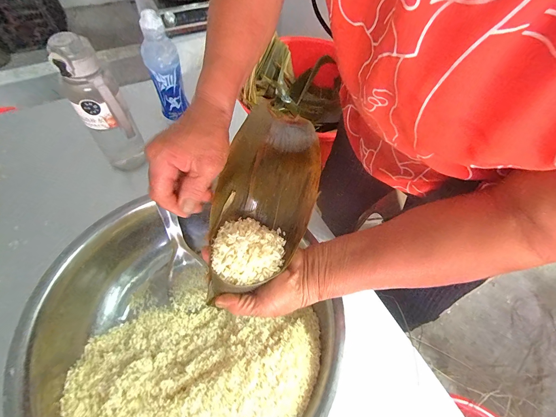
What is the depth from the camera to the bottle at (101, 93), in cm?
48.9
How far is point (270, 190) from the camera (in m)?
0.273
